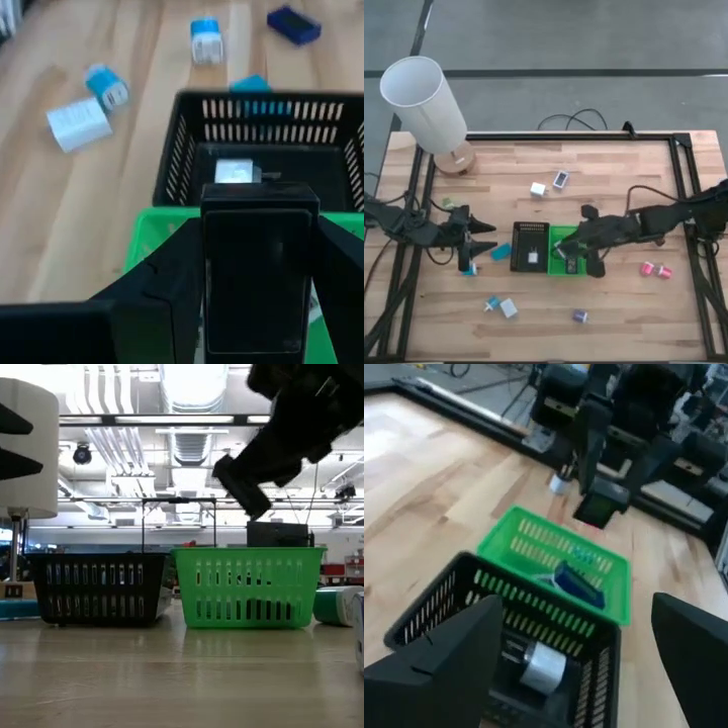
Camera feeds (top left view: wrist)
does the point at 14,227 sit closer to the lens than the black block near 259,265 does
no

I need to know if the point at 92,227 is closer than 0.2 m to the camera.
no

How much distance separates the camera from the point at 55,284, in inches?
about 9.8 in

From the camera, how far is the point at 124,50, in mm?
about 405 mm

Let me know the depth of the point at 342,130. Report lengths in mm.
about 262 mm

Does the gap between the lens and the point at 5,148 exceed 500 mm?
no

